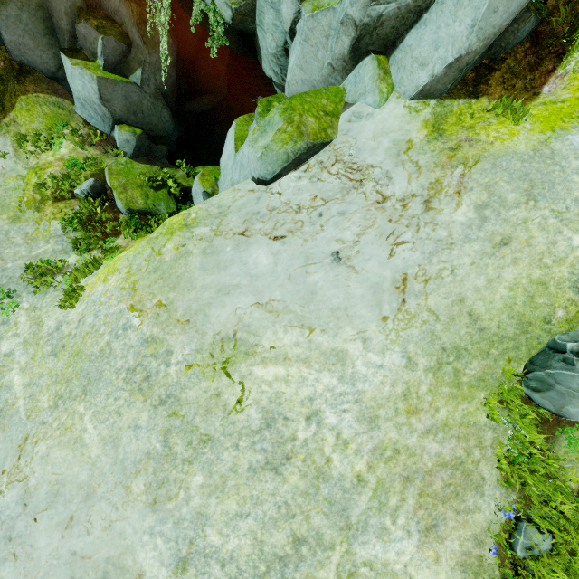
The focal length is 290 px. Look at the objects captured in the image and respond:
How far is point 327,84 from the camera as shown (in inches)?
278

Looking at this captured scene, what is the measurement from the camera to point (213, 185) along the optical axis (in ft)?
30.7

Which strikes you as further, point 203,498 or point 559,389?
point 203,498

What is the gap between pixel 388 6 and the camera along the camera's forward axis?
5410 millimetres

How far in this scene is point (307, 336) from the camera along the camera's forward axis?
5562mm

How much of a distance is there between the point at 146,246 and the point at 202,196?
8.75 feet

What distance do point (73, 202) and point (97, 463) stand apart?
9.34 meters

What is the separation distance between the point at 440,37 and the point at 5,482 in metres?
12.9

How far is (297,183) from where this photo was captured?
653cm

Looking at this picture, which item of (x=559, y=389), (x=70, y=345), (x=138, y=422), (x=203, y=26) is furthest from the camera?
(x=203, y=26)

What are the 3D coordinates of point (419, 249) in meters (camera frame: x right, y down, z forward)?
(2.44, -0.76, 5.43)

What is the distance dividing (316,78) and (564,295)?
6.96 metres

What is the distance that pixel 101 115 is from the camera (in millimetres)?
11641

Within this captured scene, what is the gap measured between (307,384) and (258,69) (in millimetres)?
20352

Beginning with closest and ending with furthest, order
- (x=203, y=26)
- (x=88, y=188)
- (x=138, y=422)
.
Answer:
(x=138, y=422) → (x=203, y=26) → (x=88, y=188)

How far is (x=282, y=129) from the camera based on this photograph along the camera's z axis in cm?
627

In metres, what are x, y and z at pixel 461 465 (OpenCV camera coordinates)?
(3.05, 3.11, 5.12)

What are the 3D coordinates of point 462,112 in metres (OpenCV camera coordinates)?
(3.56, -3.63, 5.94)

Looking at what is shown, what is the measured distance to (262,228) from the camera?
21.3 feet

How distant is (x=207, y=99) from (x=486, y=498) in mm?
17660

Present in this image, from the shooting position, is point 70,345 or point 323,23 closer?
point 323,23

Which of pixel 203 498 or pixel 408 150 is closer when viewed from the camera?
pixel 203 498

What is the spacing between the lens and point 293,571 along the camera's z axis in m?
5.01
